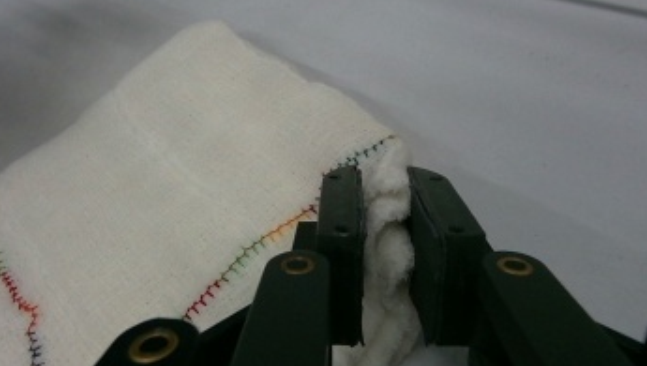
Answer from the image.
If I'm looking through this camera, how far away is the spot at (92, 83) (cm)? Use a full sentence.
The spot at (92, 83) sits 19.2 cm from the camera.
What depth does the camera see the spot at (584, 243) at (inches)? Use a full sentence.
From the viewpoint of this photo, the spot at (584, 243) is 3.9 in away.
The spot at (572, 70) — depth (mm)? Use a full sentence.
The estimated depth of the spot at (572, 70) from the camera is 123 mm.
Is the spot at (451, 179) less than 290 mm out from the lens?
Yes
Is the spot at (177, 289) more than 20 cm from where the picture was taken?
No
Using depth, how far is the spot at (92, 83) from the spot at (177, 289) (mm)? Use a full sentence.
Going straight from the spot at (92, 83) to the spot at (177, 289) covers 141 mm.
